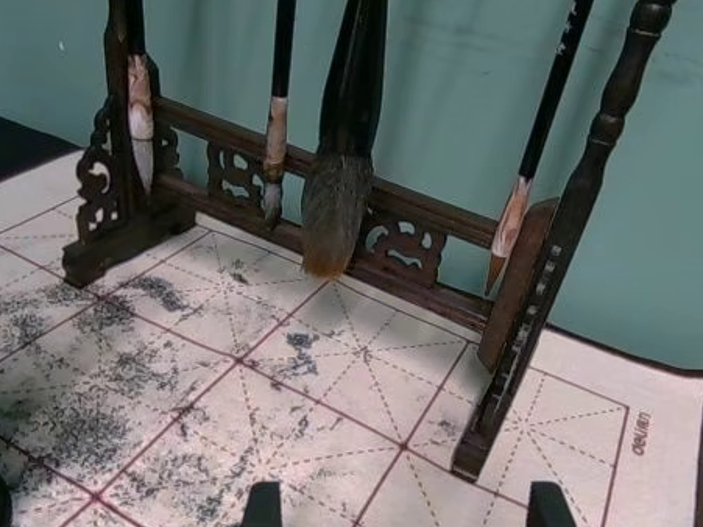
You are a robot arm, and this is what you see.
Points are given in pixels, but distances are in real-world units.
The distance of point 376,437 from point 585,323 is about 6.9 inches.
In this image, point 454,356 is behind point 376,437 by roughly 2.3 inches.
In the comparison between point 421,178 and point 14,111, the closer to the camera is point 421,178.
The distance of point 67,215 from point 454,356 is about 10.9 inches.
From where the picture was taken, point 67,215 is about 16.8 inches away.
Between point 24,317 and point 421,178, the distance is 9.8 inches.
